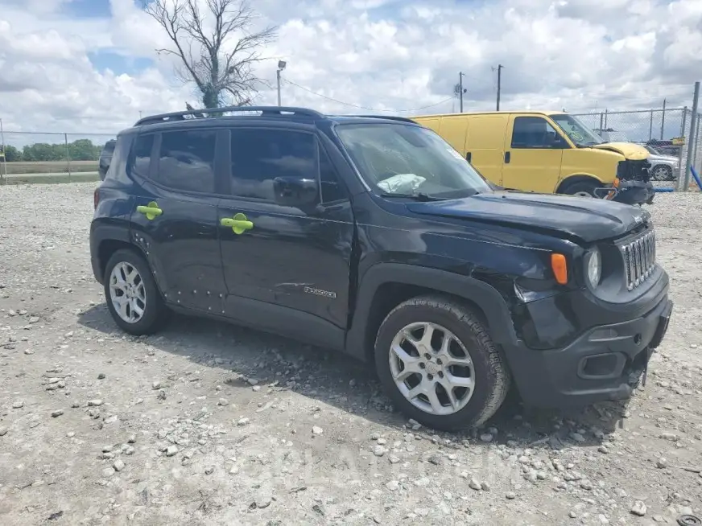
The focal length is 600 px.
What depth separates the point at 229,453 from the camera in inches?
131

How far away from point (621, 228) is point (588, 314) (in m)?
0.61

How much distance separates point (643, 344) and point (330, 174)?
2.12 m

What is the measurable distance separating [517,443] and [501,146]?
8.33 m

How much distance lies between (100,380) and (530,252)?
3161 mm

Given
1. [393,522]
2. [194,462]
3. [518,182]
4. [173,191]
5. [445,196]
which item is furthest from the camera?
[518,182]

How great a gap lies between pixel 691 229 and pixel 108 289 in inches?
353

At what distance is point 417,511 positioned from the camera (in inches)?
110

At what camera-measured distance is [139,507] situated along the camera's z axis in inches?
113

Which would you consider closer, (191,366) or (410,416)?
(410,416)

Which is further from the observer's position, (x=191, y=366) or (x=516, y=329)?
(x=191, y=366)

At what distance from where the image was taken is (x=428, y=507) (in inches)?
112

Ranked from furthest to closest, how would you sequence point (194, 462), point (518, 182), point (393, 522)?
point (518, 182) > point (194, 462) > point (393, 522)

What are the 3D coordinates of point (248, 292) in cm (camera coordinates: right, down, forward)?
(-75, 21, 437)

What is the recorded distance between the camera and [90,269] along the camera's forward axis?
7.84 meters

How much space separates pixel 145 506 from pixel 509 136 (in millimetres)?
9517

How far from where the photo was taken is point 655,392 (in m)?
4.00

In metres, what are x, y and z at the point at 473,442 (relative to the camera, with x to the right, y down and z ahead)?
(0.70, 1.02, 3.42)

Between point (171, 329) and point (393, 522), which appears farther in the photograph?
point (171, 329)

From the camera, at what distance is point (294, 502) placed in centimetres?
289

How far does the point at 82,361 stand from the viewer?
4768 mm

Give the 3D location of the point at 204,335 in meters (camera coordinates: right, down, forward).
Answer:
(-1.29, 0.64, 5.29)

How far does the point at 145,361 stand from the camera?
4.73 metres
